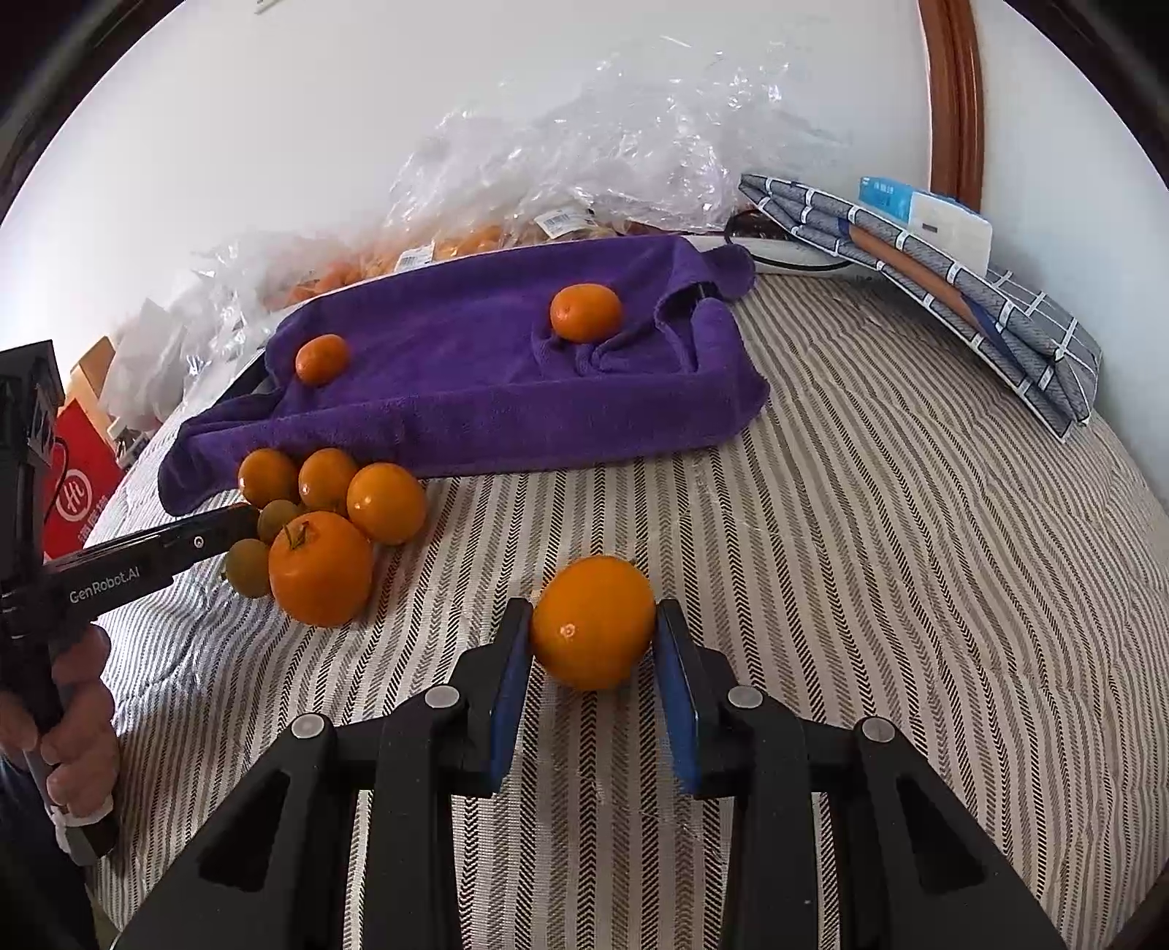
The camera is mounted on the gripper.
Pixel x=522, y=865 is 0 millimetres above the table.
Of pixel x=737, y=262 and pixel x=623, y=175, pixel x=737, y=262 is lower.
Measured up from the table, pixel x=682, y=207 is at 56 millimetres.
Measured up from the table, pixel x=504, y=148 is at 122 millimetres.
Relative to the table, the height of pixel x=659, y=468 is 0 millimetres.
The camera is 126 millimetres above the table.
